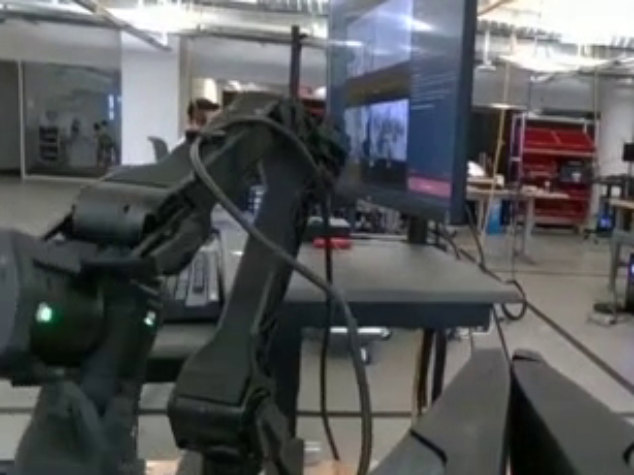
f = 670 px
depth at the point at (62,323):
0.40 meters
depth of the point at (492,46):
5.13 meters
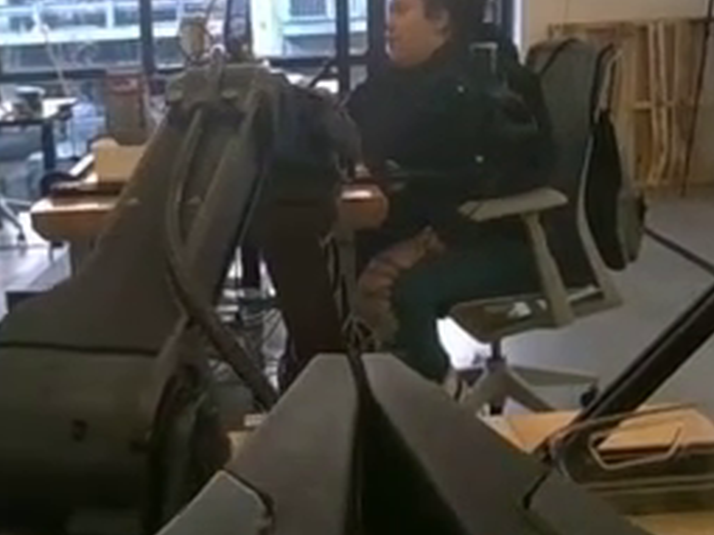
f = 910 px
depth at the point at (312,149):
0.44 meters
depth of the point at (26,49):
4.29 meters
